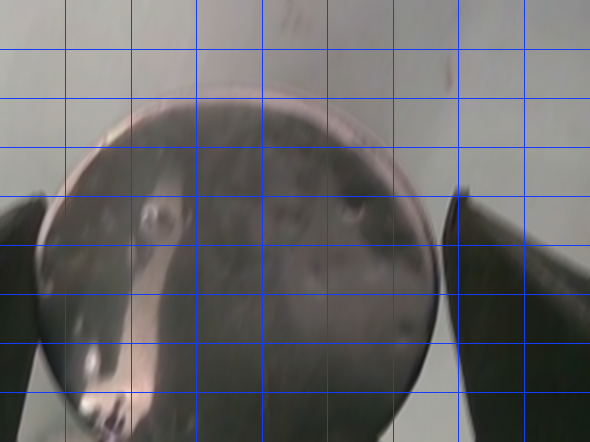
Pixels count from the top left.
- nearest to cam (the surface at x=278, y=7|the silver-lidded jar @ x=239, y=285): the silver-lidded jar @ x=239, y=285
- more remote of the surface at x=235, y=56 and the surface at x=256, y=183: the surface at x=235, y=56
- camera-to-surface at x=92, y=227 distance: 11.6 cm
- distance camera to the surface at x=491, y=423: 12.7 cm
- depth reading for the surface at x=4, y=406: 12.3 cm
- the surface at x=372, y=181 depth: 11.3 cm
